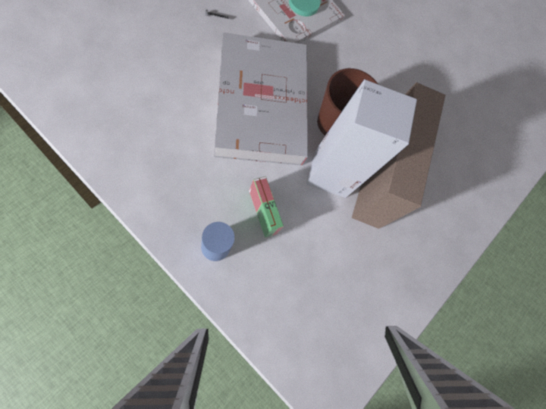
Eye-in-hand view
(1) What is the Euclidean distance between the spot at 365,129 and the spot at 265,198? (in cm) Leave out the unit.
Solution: 16
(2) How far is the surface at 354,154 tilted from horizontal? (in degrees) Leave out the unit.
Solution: 90
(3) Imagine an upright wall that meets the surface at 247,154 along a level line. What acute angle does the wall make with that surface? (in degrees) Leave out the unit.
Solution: 1
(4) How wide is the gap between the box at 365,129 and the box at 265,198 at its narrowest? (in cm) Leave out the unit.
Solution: 7
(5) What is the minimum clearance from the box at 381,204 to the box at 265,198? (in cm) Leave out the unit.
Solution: 11
